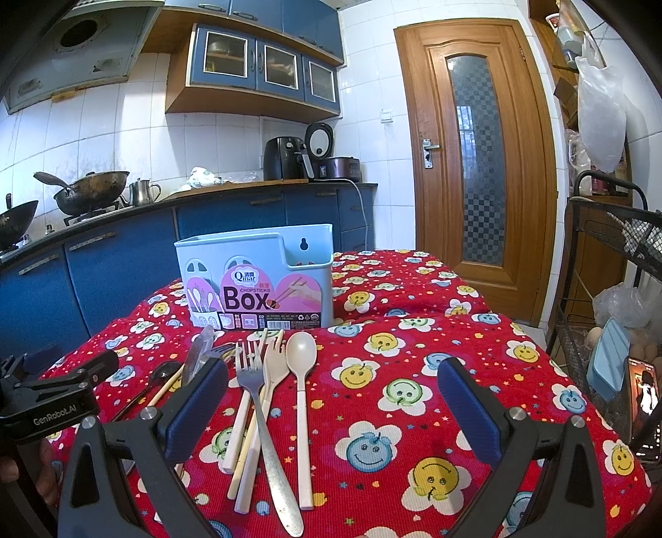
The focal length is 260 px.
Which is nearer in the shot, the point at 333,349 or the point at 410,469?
the point at 410,469

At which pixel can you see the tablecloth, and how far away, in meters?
(414, 331), 0.246 meters

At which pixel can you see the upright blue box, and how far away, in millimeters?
[257,282], 265 millimeters

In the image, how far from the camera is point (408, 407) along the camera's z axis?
0.508 ft

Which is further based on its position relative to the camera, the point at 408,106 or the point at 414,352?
the point at 408,106

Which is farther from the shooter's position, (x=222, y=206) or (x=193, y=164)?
(x=193, y=164)

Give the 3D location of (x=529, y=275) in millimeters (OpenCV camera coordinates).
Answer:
(1128, -70, 1124)

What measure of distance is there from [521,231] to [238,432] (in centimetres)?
151.3

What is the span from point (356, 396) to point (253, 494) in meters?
0.101

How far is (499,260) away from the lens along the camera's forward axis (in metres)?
1.224

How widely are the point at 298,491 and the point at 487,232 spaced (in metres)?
1.490

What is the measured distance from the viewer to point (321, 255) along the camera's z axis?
12.38 inches

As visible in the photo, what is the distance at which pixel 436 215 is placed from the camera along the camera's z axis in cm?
135.0

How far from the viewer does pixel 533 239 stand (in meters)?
1.055

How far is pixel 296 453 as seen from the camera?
0.128 meters

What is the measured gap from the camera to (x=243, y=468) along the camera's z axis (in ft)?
0.374

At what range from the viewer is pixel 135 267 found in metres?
0.580

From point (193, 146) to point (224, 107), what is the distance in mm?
273

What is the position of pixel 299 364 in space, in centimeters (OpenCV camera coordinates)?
(-2.7, 6.5, 20.6)
